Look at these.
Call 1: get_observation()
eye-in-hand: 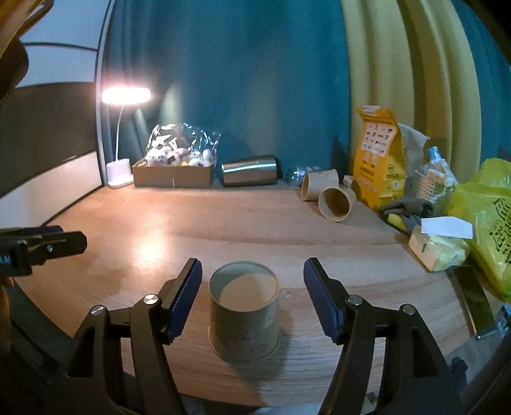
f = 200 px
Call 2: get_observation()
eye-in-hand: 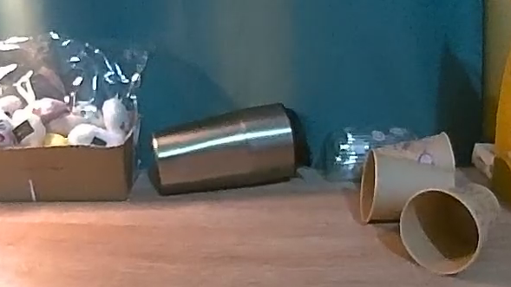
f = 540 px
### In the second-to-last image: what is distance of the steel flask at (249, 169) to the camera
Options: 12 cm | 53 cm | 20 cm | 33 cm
53 cm

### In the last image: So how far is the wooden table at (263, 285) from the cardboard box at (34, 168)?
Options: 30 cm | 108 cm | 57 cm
30 cm

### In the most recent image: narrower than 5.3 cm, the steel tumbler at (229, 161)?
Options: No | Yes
No

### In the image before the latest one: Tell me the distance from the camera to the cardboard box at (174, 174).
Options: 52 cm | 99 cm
52 cm

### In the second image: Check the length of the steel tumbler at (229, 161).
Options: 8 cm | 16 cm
16 cm

